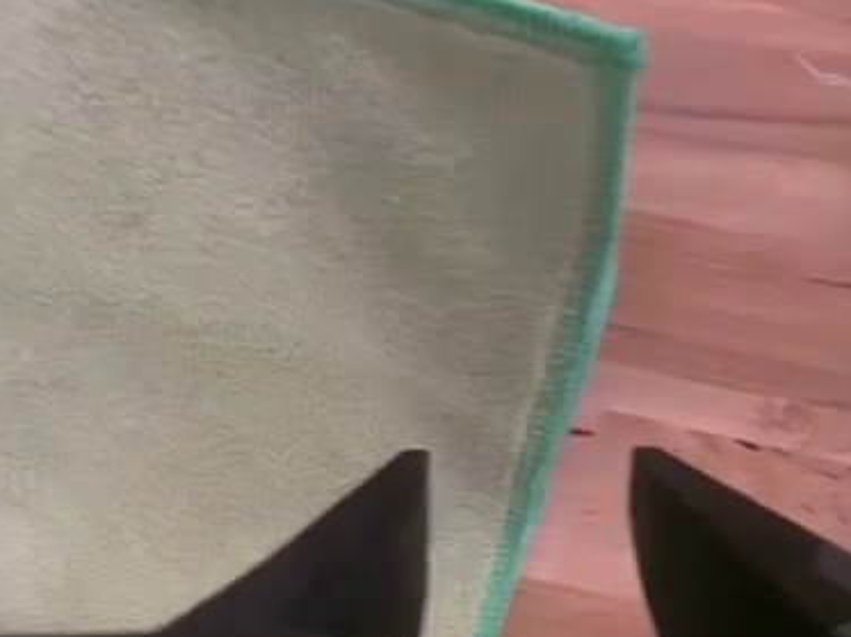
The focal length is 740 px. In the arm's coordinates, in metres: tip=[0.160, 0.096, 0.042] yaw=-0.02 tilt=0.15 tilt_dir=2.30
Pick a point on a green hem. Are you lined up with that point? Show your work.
Green hem: pixel (587, 329)
Going straight down, the gripper lands at: (540, 374)
Offset right in the image: about 0.010 m
Offset up in the image: about 0.010 m
Image right, in the arm's axes = (cos(yaw), sin(yaw)) = (cos(-0.02), sin(-0.02)) = (1.000, -0.020)
Image up, in the arm's axes = (-sin(yaw), cos(yaw)) = (0.020, 1.000)
Move = offset right * image right + offset up * image up = 0.010 * (1.000, -0.020) + 0.010 * (0.020, 1.000) = (0.010, 0.010) m
Target = tip + move = (0.160, 0.096) + (0.010, 0.010) = (0.170, 0.106) m
Length of the move = sqrt(0.010^2 + 0.010^2) = 0.014 m
Lined up (within 0.02 m)? 0.014 < 0.02, so yes
